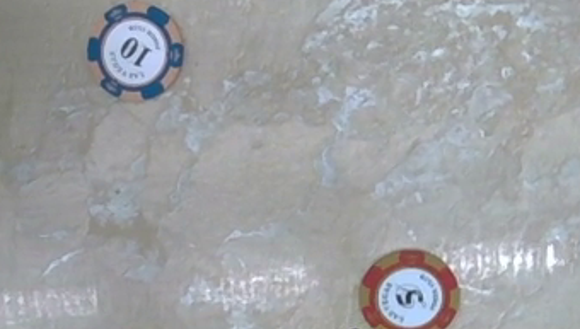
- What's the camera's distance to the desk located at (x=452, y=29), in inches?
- roughly 12.2 inches
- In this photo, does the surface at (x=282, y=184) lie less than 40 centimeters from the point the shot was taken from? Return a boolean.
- true
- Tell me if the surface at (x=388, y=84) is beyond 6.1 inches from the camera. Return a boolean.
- true
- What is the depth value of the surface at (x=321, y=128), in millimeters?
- roughly 313 millimeters
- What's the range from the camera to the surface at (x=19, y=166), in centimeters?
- roughly 31.2 centimeters
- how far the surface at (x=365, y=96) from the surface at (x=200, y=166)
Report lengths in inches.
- roughly 2.8 inches
